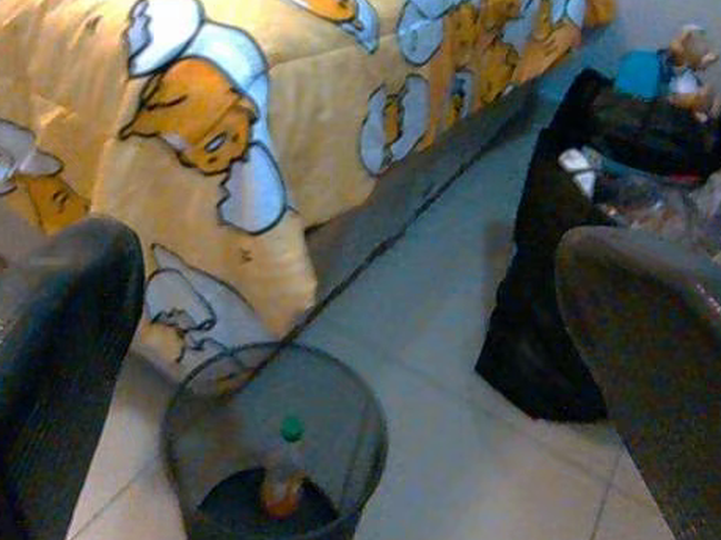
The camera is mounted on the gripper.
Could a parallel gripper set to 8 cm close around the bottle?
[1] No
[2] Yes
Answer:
2
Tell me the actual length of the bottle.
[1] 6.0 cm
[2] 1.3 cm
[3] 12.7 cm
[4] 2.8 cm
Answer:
3
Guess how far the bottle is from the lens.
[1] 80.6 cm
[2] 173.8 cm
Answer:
1
